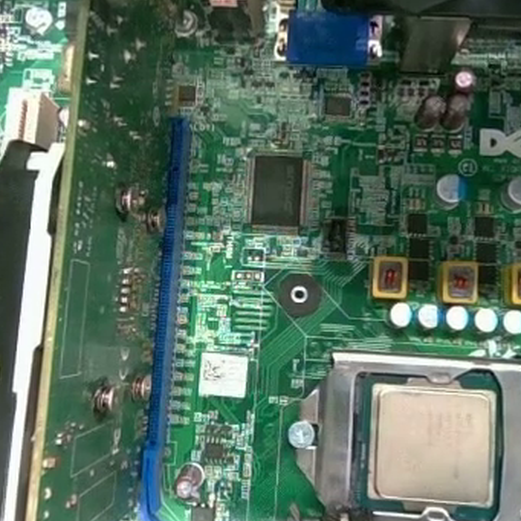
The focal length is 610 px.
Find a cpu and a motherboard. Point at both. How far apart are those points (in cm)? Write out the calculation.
Cpu: pixel (436, 445), depth ≈ 15.9 cm
Motherboard: pixel (246, 87), depth ≈ 17.6 cm
Difference across the image ≈ 11.1 cm
Depth difference = 17.6 - 15.9 = 1.7 cm
Distance = √(difference across the image² + depth difference²) = √(11.1² + 1.7²) = 11.2 cm
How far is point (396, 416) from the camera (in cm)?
16.0
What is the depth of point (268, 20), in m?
0.177
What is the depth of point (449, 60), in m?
0.166
